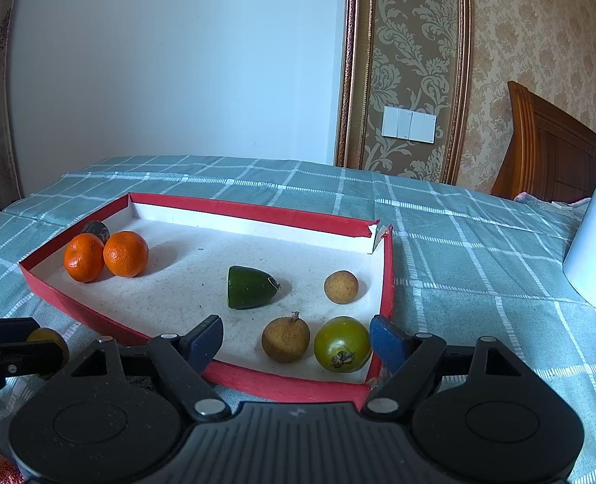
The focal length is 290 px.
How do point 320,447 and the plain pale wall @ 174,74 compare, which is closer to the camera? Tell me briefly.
Point 320,447 is closest.
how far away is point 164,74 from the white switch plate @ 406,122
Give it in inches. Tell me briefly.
28.7 inches
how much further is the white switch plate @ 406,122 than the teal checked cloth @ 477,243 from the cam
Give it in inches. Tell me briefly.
Around 16.5 inches, I think.
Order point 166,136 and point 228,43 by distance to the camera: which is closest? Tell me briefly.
That would be point 228,43.
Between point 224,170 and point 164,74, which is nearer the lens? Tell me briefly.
It looks like point 224,170 is nearer.
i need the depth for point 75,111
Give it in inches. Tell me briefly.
Approximately 28.0 inches.
